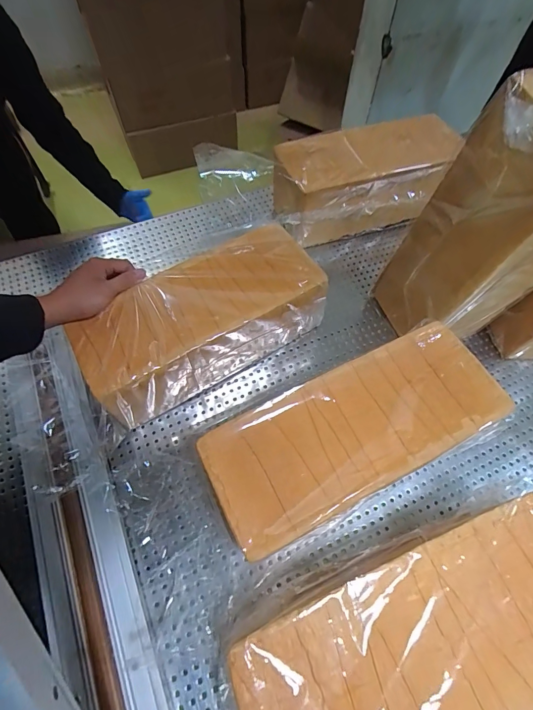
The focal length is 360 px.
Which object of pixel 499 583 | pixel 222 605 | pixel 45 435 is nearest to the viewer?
pixel 499 583

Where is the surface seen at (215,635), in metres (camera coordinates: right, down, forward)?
(-0.060, 0.326, 0.420)

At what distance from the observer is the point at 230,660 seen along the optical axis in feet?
1.016

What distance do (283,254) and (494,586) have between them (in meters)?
0.447

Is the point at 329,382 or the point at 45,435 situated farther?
the point at 45,435

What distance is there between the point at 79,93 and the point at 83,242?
1.897 meters

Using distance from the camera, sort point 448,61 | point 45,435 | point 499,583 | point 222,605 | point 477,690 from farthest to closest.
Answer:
point 448,61 > point 45,435 > point 222,605 > point 499,583 > point 477,690

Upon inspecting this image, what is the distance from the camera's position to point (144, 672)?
383 mm

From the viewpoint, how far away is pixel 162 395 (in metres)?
0.516

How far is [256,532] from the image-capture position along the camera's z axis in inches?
14.13

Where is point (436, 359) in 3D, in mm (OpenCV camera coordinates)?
(207, 6, 442)

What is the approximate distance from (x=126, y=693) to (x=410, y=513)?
1.251ft

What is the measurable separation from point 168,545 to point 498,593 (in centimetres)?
36.6

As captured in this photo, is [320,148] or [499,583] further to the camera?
[320,148]

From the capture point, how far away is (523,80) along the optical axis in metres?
0.321

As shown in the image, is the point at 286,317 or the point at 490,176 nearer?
the point at 490,176

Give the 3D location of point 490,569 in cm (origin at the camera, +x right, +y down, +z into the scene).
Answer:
(21.3, 20.4, 34.3)

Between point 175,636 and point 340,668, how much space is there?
8.25 inches

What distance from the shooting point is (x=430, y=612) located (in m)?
0.327

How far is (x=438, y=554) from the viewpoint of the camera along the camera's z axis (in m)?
0.347

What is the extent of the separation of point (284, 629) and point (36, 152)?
2.027 metres

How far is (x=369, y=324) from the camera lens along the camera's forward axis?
640 millimetres

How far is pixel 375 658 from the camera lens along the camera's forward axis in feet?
1.020
